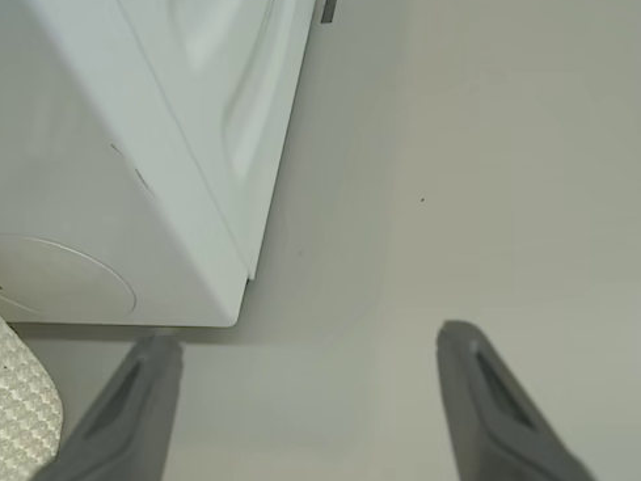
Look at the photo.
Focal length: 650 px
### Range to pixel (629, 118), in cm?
Around 48.5 cm

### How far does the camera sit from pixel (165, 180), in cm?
Around 31.7 cm

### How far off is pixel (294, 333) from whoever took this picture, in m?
Around 0.433 m

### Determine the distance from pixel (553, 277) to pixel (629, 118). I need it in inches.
Around 6.0 in

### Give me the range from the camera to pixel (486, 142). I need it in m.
Around 0.500 m

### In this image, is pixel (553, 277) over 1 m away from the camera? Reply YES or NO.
NO

